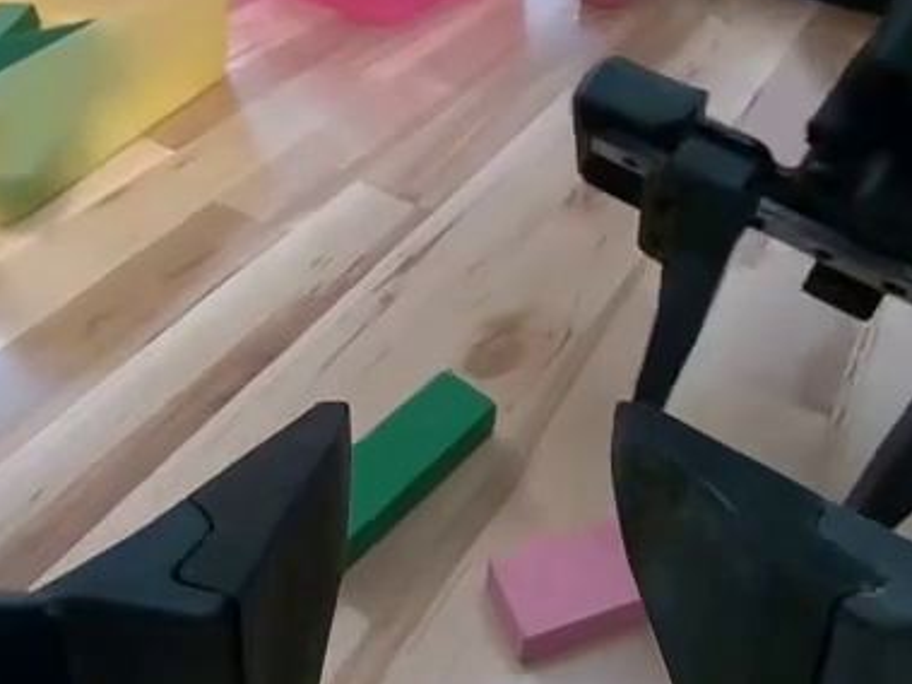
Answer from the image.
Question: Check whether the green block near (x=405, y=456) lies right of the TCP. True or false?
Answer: False

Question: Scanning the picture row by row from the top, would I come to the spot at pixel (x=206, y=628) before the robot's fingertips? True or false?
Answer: False

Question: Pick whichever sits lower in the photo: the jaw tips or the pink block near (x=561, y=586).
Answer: The pink block near (x=561, y=586)

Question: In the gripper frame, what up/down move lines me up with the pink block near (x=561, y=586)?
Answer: Down: 95 millimeters

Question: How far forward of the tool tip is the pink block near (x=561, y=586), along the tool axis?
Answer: 84 millimeters

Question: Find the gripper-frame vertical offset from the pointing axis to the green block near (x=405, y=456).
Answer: Down: 71 millimeters

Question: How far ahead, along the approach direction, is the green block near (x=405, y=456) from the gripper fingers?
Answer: 116 millimeters

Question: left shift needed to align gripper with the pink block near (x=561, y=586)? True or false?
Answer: False

